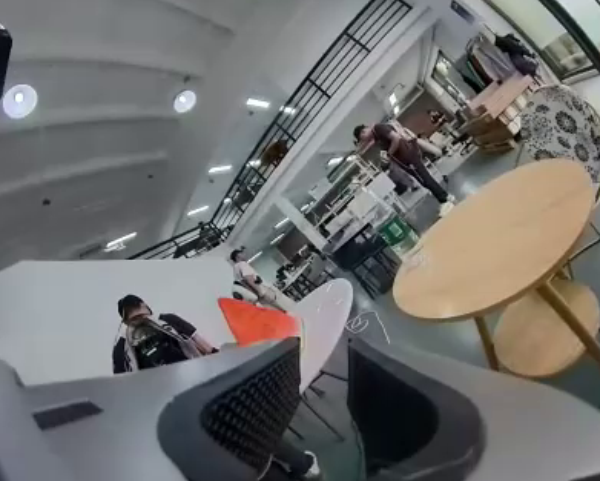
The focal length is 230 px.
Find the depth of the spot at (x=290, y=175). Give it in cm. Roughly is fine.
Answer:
507 cm.
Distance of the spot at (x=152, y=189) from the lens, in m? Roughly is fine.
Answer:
5.77 m.
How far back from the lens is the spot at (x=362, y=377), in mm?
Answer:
87 mm.
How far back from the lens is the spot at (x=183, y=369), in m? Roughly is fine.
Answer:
0.07 m.
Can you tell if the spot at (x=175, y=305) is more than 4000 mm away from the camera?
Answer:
No.
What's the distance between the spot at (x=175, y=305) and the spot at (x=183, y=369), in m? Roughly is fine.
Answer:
3.51 m.
